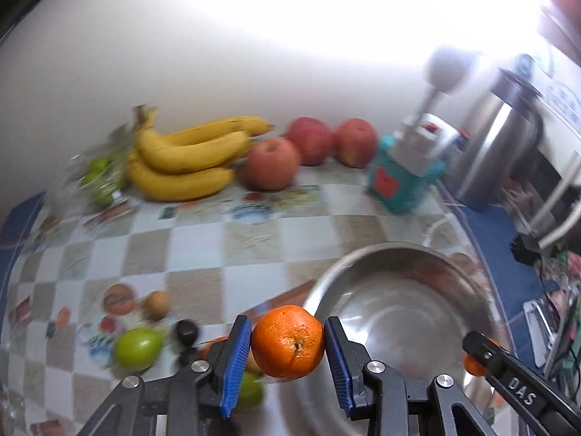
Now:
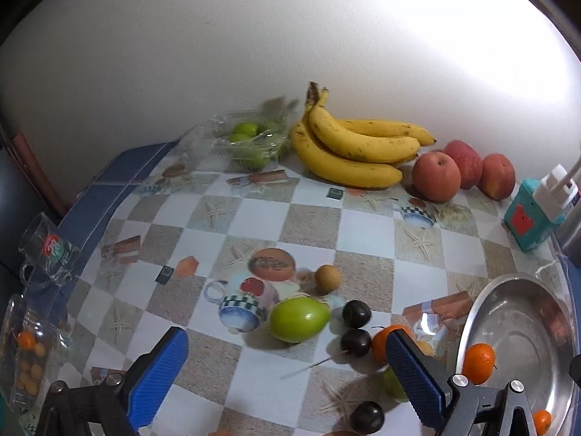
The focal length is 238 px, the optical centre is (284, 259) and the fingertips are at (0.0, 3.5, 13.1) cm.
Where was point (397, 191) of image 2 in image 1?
[232, 191]
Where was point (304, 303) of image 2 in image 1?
[137, 333]
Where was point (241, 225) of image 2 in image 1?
[95, 267]
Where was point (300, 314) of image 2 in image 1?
[134, 345]
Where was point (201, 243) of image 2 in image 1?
[69, 293]
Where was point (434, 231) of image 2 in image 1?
[272, 223]
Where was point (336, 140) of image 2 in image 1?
[161, 159]
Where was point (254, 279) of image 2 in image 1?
[107, 318]
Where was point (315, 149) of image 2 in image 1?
[147, 173]
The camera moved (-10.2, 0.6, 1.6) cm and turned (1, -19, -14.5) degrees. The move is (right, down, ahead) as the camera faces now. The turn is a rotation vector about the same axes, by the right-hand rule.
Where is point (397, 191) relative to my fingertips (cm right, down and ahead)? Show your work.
Match in image 1: (232, 191)
Lens distortion: too large to triangulate
Depth by eye ≈ 30.2 cm
Right of the camera ≈ 16.2 cm
Down from the camera ≈ -9.6 cm
From the fingertips = (right, down, depth) - fingertips = (16.2, -9.6, 30.2) - (0.0, 3.5, 13.1) = (16.2, -13.1, 17.1) cm
Would the fingertips close on that exact spot? no
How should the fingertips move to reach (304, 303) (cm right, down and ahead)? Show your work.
Match in image 1: (137, 333)
Lens distortion: too large to triangulate
Depth by eye ≈ 19.7 cm
Right of the camera = (x - centre x) * depth / focal length = (304 - 284) * 19.7 / 238 = 1.7 cm
Down from the camera = (y - centre y) * depth / focal length = (303 - 259) * 19.7 / 238 = 3.6 cm
From the fingertips = (right, down, depth) - fingertips = (1.7, 3.6, 19.7) - (0.0, 3.5, 13.1) = (1.7, 0.1, 6.6) cm
Would the fingertips close on that exact spot? no
